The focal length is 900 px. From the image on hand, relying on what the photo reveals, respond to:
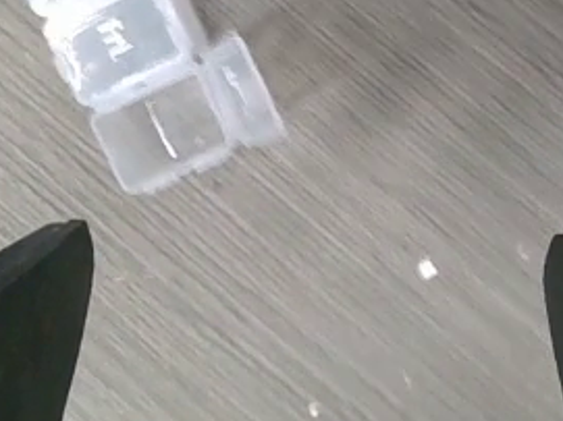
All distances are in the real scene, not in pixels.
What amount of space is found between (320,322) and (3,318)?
0.594 ft

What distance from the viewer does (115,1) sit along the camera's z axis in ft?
0.834

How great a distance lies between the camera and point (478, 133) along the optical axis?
260mm

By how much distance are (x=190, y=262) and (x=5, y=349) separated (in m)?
0.179

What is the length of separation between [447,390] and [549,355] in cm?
3.4

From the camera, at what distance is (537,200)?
26.1cm

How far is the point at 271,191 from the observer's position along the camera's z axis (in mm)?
282

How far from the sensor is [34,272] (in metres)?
0.126

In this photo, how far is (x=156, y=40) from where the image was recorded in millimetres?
256

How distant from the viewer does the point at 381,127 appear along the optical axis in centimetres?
26.8

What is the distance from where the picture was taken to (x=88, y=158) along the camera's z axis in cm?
29.5

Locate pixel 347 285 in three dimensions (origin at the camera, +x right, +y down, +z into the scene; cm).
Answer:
(2.1, 2.3, 28.4)

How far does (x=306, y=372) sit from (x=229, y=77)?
0.330 ft

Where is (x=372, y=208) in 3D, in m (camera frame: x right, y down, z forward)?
(0.028, -0.001, 0.275)

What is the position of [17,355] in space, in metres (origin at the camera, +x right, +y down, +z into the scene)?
(-0.034, 0.019, 0.121)

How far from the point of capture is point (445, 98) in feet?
0.854
